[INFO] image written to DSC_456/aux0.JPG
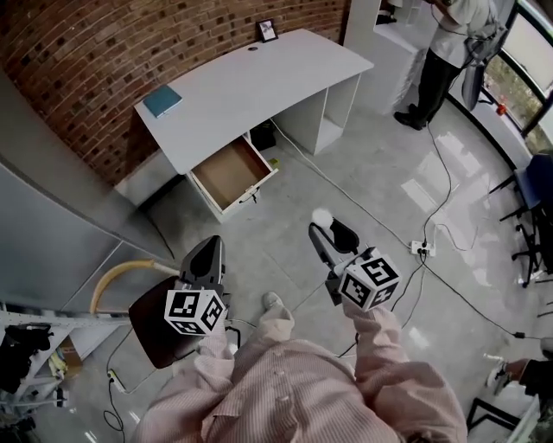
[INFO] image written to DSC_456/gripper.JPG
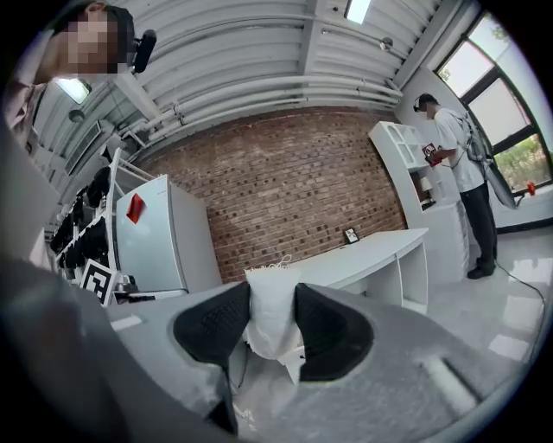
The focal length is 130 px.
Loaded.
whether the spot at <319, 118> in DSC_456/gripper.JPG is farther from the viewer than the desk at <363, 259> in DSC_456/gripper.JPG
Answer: yes
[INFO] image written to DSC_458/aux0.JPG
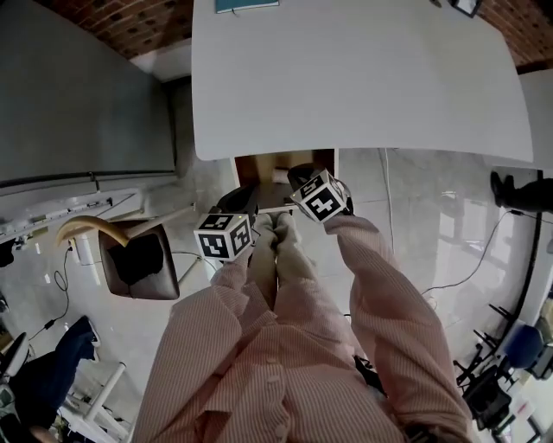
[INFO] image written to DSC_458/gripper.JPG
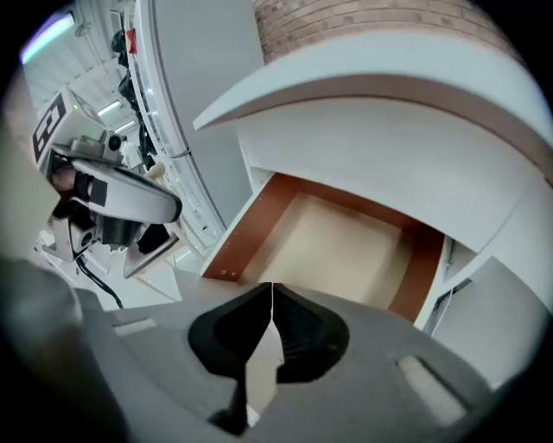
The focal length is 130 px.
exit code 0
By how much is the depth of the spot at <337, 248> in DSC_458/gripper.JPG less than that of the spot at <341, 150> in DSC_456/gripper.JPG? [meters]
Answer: 1.09 m
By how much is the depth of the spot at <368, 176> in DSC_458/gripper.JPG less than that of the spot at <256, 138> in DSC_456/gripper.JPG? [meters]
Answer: 1.23 m
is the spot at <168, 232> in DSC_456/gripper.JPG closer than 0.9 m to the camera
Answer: yes
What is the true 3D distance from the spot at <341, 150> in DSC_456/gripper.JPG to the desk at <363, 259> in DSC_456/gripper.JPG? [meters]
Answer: 1.26 m
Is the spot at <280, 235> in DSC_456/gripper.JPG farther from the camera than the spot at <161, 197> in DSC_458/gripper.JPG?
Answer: yes
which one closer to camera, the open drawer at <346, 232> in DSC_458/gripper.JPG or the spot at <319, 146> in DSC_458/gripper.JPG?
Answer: the spot at <319, 146> in DSC_458/gripper.JPG
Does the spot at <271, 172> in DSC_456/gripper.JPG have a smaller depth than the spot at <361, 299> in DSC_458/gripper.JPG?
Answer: no
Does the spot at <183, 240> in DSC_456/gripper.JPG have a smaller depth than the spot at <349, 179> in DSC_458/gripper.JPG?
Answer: no
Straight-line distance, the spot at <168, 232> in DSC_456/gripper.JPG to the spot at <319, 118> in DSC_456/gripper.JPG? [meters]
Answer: 1.95 m
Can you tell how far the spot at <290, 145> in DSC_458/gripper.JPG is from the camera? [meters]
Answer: 0.13 m
